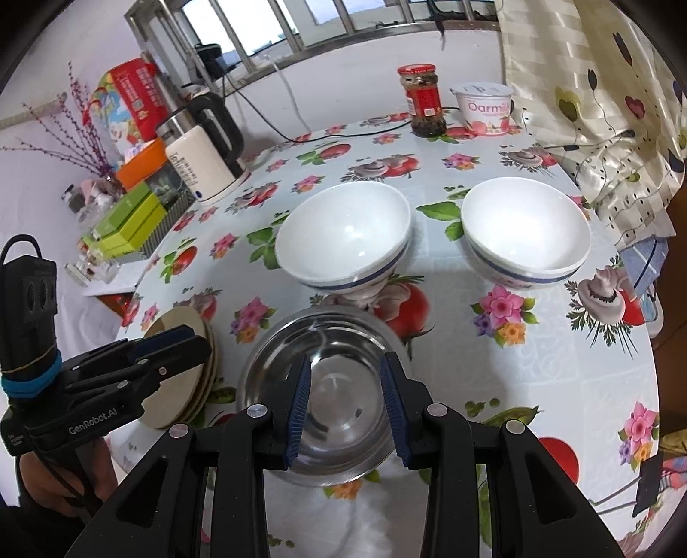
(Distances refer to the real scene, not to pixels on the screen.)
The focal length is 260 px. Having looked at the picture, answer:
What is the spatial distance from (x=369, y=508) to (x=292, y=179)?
1.578 ft

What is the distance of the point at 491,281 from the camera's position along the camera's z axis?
20.6 cm

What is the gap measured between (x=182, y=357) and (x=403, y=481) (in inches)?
6.58

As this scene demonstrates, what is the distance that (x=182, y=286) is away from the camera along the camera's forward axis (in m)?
0.37

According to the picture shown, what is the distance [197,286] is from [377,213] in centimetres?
28.3

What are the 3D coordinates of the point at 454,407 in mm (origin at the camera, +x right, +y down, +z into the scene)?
(78, 81, 161)

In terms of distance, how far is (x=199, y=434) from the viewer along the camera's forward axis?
0.07 metres

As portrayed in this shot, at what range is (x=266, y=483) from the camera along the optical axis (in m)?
0.17

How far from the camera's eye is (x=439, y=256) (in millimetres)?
240

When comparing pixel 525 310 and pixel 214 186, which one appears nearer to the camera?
pixel 525 310

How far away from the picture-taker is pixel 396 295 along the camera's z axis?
0.759ft

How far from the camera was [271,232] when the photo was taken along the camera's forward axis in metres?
0.36

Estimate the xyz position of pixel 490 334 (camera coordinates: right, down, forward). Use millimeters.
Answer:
(114, 33, 181)

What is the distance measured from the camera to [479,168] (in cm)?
30.3

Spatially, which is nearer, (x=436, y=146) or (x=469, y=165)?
(x=469, y=165)

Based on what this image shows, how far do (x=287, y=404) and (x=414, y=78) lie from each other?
1.507 ft

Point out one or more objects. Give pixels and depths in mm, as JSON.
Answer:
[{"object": "steel bowl", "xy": [325, 386], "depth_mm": 202}]

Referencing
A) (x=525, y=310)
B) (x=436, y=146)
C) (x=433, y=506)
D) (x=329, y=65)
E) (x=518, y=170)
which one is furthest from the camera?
(x=329, y=65)
